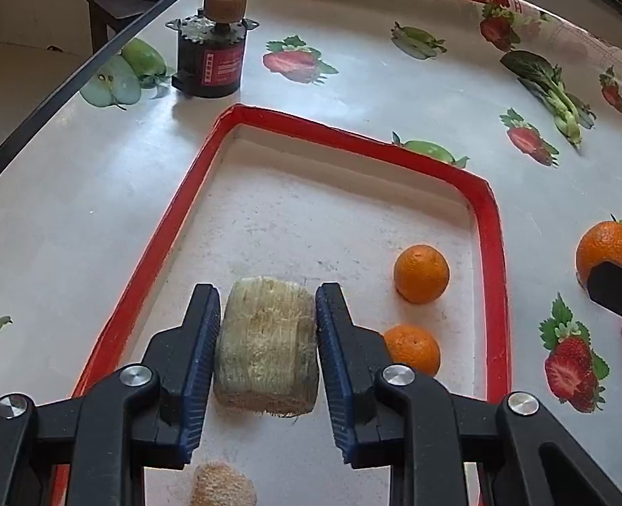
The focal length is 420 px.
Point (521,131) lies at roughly 16 inches from the camera.
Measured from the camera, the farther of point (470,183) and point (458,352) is point (470,183).
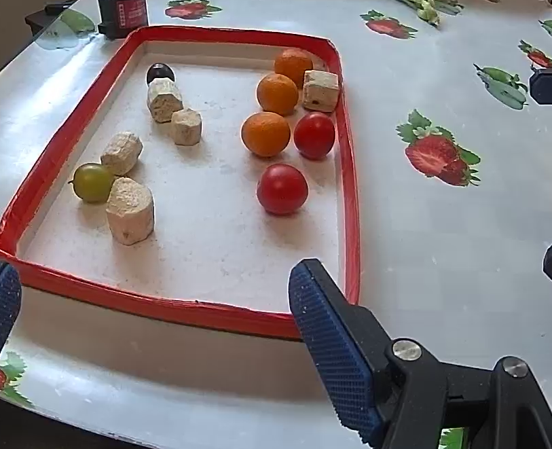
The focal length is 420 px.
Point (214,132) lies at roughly 13 inches from the camera.
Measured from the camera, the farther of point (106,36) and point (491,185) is point (106,36).
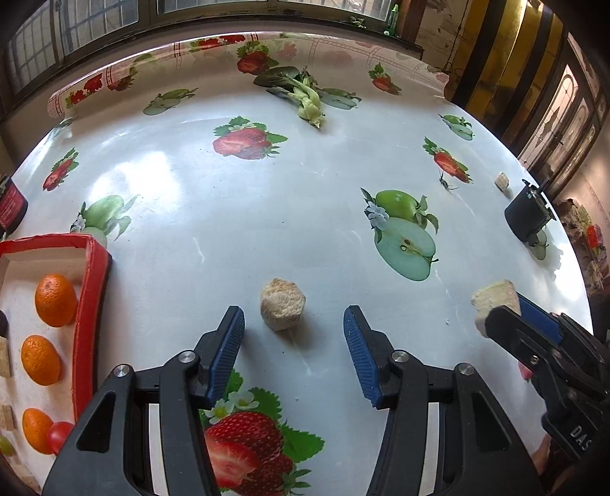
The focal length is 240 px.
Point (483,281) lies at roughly 6 inches from the camera.
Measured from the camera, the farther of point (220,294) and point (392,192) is point (392,192).
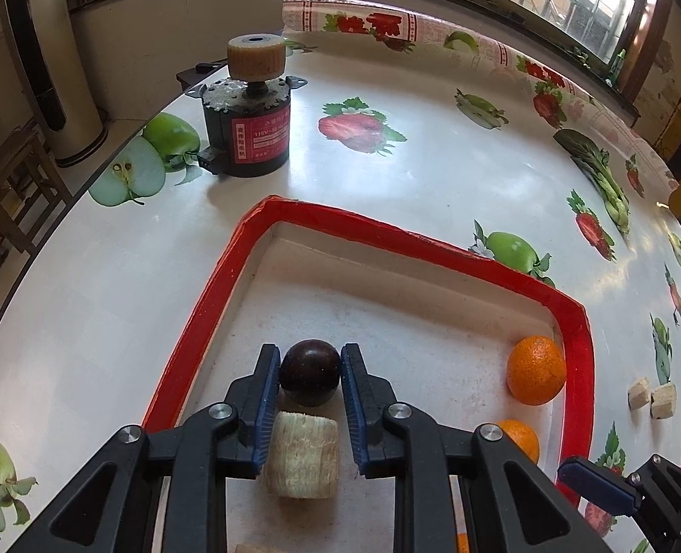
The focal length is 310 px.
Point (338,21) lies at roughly 10 inches from the camera.
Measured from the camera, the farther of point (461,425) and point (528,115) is point (528,115).
